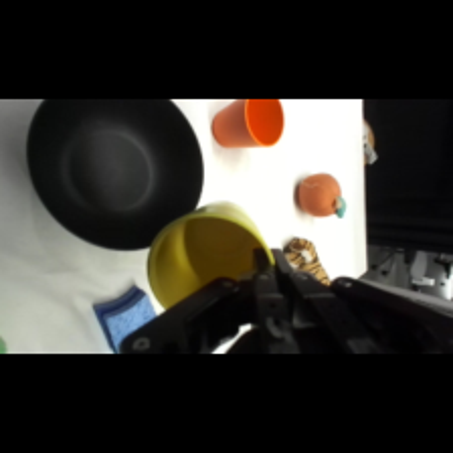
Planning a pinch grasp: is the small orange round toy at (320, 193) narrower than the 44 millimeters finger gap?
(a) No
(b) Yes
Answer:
a
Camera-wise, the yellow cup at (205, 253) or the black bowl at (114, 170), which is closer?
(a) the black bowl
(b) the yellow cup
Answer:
b
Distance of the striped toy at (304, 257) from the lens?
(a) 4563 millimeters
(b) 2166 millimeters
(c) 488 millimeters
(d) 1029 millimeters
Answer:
c
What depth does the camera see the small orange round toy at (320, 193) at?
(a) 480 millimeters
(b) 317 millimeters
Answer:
a
